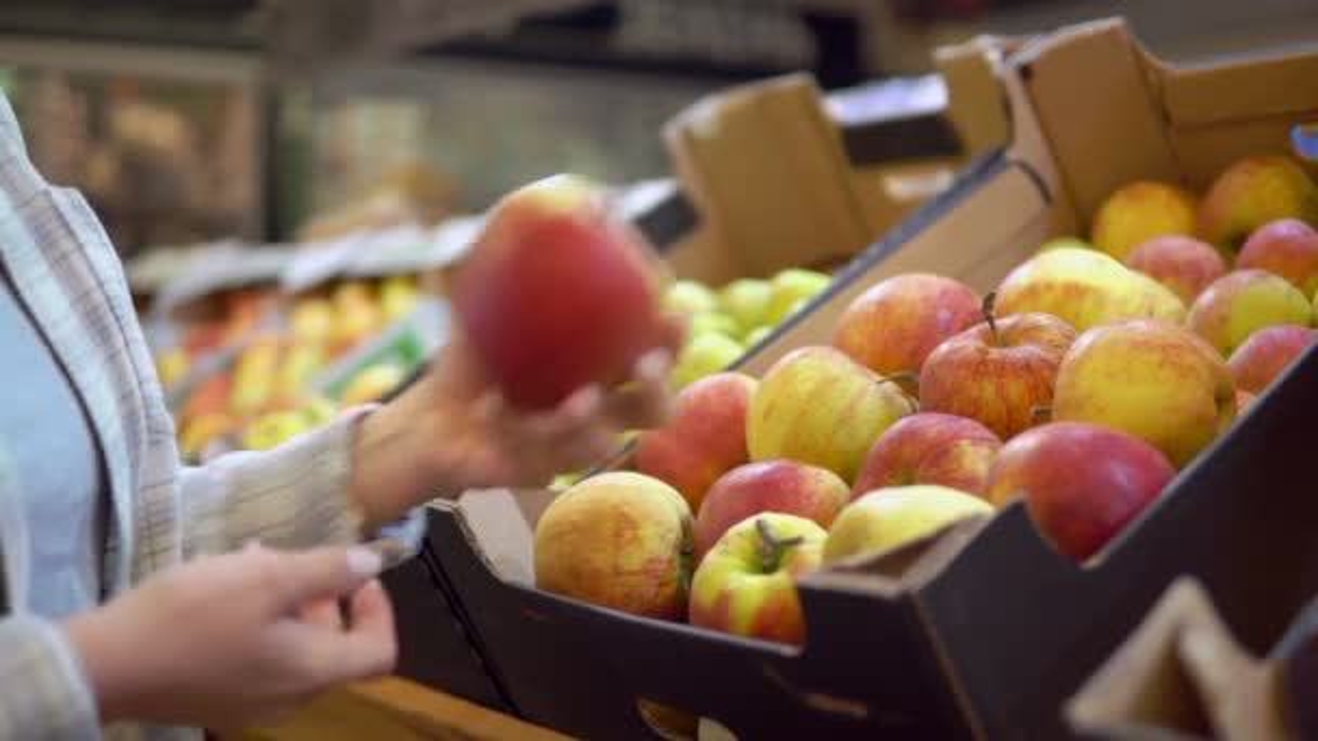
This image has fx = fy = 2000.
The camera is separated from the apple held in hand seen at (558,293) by 687 mm.
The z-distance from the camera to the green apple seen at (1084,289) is 914 mm.
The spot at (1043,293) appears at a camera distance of 922 mm.
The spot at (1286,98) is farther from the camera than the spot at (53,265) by 241 mm.
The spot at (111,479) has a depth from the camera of 758 mm.
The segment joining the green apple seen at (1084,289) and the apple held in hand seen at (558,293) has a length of 322 mm.
